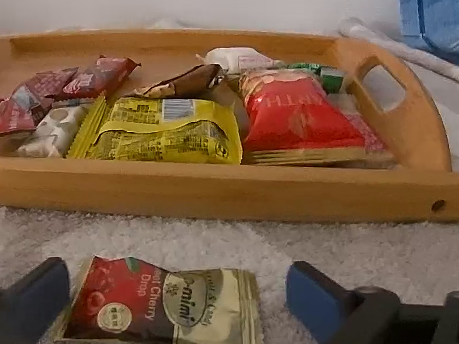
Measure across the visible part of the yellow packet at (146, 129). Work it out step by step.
Actual size: about 8.2 cm
Edges: (82, 127), (237, 132)
Apparent size = sqrt((237 - 82)^2 + (132 - 127)^2) = 155 px
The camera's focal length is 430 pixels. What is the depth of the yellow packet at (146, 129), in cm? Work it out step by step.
Distance = focal length * actual size / apparent size = 430 * 8.2 / 155 = 22.7 cm
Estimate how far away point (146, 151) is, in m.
0.20
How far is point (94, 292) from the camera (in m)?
0.15
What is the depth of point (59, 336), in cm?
14.3
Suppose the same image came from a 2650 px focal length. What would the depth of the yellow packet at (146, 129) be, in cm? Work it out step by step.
Distance = focal length * actual size / apparent size = 2650 * 8.2 / 155 = 140.2 cm
